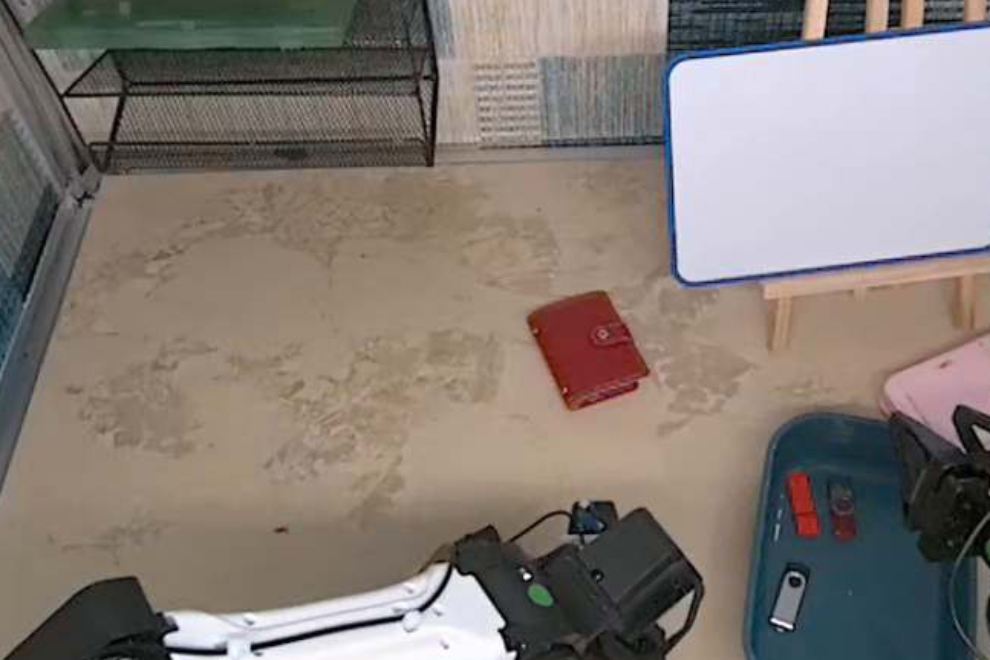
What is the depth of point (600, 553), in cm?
67.8
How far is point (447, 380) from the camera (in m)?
1.058
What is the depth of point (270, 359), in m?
1.072
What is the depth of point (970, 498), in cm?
70.7
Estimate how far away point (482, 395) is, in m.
1.052
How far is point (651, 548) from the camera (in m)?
0.671
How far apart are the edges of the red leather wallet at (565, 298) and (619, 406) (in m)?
0.116
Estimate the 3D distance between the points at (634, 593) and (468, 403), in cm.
39.6
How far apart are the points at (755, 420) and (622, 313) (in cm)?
16.5
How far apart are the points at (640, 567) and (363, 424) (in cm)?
42.5
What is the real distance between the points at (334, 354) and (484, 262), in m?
0.171
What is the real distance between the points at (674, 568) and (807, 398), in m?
0.390
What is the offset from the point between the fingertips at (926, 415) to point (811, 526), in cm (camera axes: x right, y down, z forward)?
-5.1, 11.1, 15.1
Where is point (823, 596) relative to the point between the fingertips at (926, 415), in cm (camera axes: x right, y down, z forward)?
-4.9, 15.7, 11.0
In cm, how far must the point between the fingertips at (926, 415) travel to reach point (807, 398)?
23.5
